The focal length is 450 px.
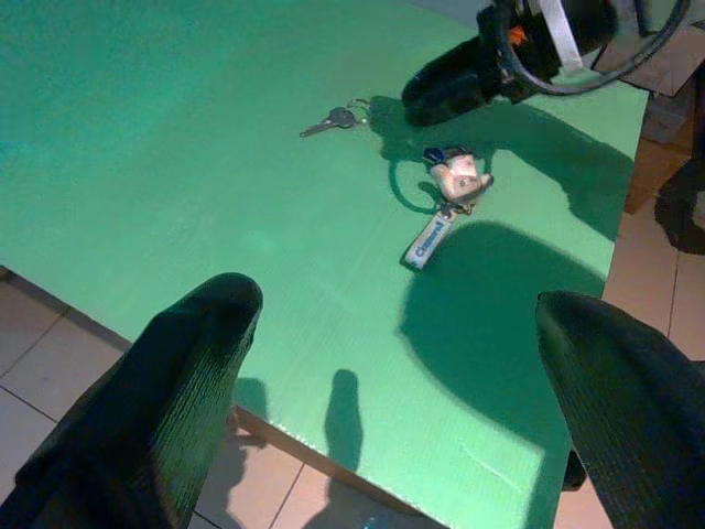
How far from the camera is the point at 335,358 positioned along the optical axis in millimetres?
266

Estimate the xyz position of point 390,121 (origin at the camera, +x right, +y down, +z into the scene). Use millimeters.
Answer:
(29, -121, 377)

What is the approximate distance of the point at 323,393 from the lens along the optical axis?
25.5 centimetres

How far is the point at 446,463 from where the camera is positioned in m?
0.245

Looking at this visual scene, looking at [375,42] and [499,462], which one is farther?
[375,42]

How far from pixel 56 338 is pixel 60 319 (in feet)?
0.131

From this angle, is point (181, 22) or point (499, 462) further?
point (181, 22)

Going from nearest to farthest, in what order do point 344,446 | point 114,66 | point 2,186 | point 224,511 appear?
point 344,446 < point 2,186 < point 114,66 < point 224,511

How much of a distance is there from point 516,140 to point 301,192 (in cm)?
19.6

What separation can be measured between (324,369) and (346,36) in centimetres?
33.2

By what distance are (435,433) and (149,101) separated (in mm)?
326

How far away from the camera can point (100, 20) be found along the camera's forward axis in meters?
0.408

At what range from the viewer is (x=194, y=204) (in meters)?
0.310

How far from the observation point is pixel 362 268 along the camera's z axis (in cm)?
30.0

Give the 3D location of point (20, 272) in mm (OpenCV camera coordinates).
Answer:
(-202, 4, 269)

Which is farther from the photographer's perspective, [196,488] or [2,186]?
[2,186]

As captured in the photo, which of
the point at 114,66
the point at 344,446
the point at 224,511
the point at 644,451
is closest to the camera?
the point at 644,451

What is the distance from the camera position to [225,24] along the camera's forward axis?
42.5 centimetres

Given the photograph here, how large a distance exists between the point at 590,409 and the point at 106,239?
292 millimetres

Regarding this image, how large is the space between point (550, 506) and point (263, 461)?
0.614 metres

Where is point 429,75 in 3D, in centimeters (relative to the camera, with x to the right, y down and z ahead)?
(5.0, -13.0, 30.6)

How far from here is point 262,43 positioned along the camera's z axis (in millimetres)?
416

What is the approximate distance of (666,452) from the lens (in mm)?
61
